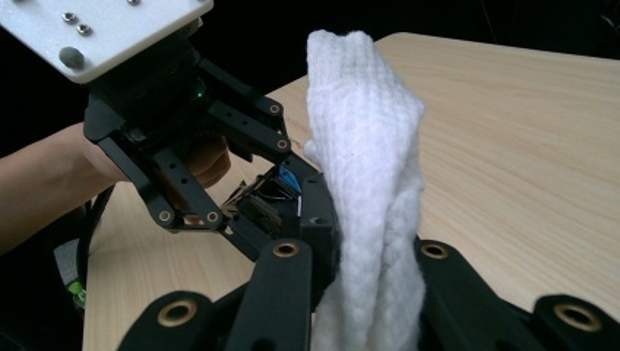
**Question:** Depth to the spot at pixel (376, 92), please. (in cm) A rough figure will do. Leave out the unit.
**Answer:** 9

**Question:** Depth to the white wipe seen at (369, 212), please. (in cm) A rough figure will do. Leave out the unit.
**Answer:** 8

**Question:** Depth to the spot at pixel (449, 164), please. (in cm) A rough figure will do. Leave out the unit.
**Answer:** 29

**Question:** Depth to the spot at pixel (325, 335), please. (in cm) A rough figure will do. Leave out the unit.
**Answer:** 7

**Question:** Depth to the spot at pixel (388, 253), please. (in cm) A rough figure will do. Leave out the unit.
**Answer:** 8

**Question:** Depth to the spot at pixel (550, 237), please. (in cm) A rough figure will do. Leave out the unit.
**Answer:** 21

